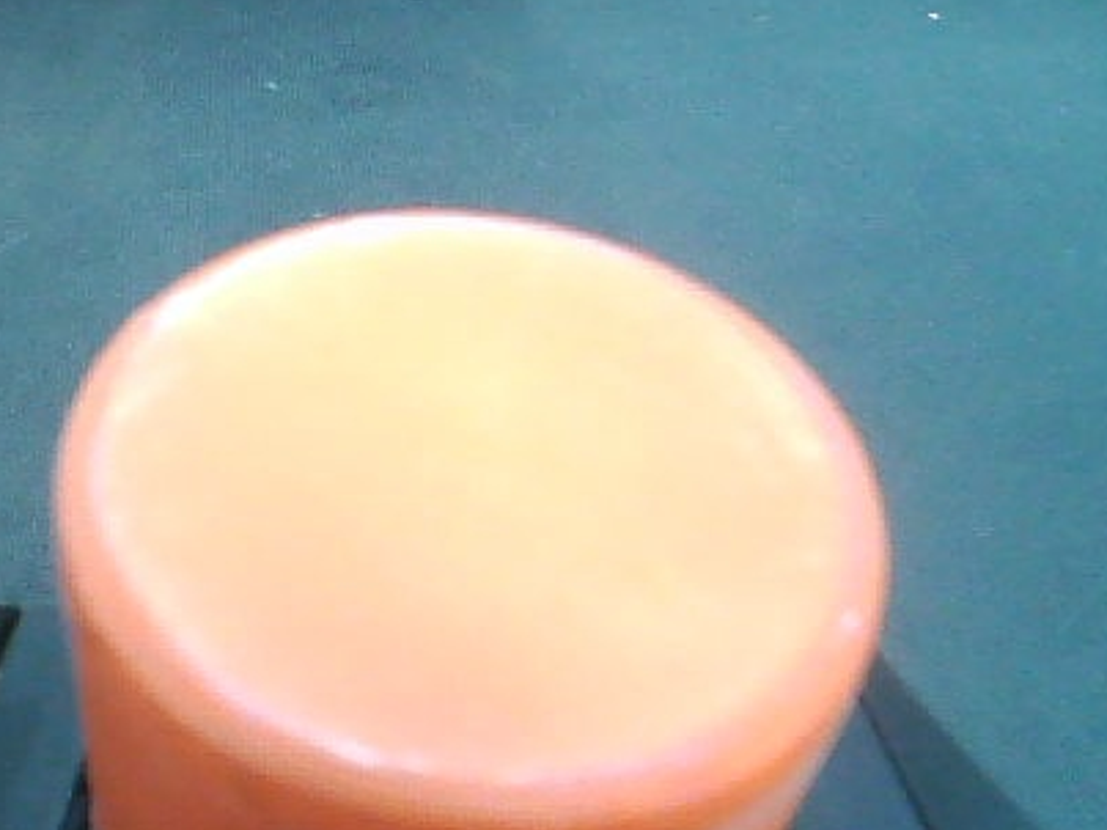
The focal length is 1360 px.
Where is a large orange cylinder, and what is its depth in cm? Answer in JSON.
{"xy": [473, 542], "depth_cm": 7.8}
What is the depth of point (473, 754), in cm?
6.8
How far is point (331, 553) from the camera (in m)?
0.077
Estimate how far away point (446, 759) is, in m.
0.068
